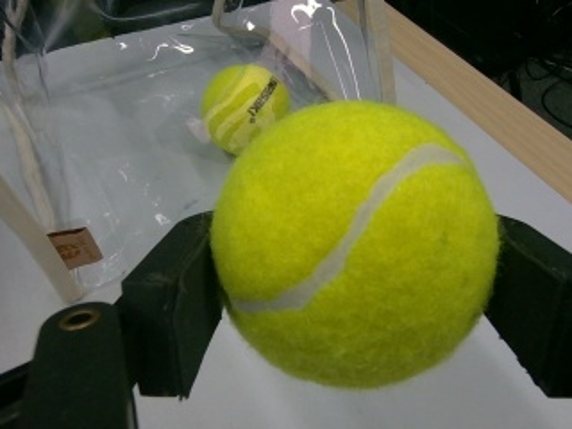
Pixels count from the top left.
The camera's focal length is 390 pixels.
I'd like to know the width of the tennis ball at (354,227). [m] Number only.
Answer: 0.058
